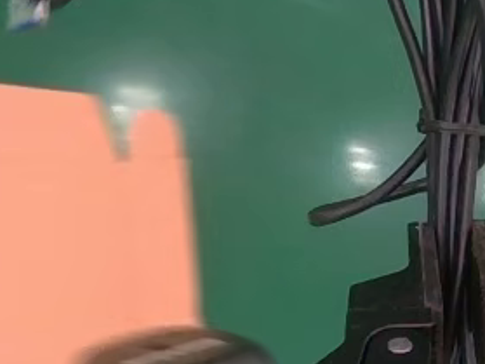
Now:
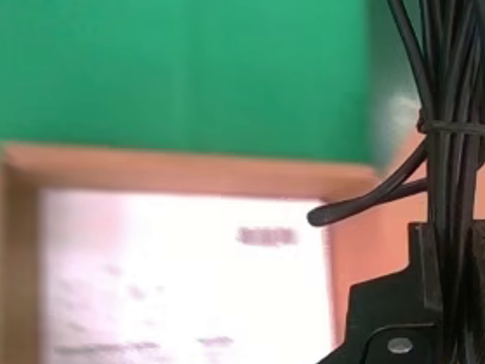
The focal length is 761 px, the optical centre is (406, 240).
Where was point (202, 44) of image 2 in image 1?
out of view
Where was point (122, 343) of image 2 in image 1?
out of view
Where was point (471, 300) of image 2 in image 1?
on the gripper
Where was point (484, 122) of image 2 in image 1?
on the gripper
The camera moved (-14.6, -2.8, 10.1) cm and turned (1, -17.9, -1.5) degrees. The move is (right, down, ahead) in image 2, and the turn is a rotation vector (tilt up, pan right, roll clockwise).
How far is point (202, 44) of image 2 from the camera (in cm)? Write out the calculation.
In image 1: out of view, so can't triangulate
Estimated depth ≈ 41.7 cm
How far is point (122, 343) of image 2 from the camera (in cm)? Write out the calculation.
In image 1: out of view, so can't triangulate
Estimated depth ≈ 36.3 cm
